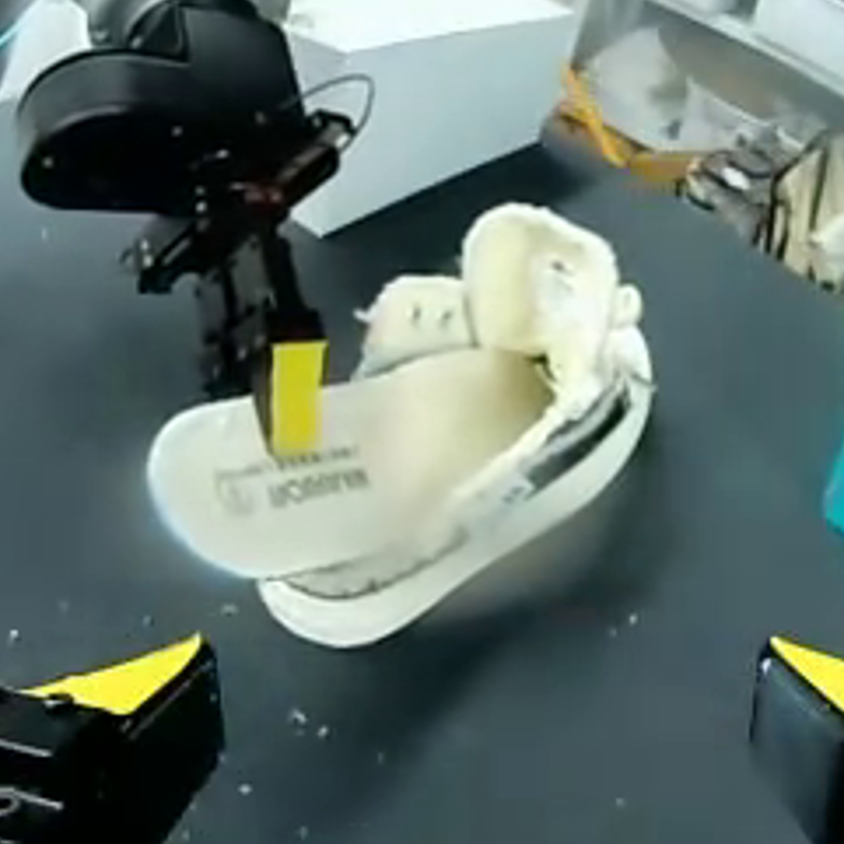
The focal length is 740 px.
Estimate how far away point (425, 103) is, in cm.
51.2
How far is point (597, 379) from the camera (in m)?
0.34
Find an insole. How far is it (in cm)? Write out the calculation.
Position in the image: (407, 432)
Opposite edges: (338, 387), (373, 551)
Span in the image = sqrt((373 - 338)**2 + (551 - 387)**2) = 168 px
True span ~ 6.5 cm
Distance = focal length * true span / span in the image = 740 * 6.5 / 168 = 28.6 cm
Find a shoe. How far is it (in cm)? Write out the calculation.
Position in the image: (495, 407)
Opposite edges: (364, 349), (499, 554)
Span in the image = sqrt((499 - 364)**2 + (554 - 349)**2) = 245 px
True span ~ 10.7 cm
Distance = focal length * true span / span in the image = 740 * 10.7 / 245 = 32.3 cm
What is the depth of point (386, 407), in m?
0.30
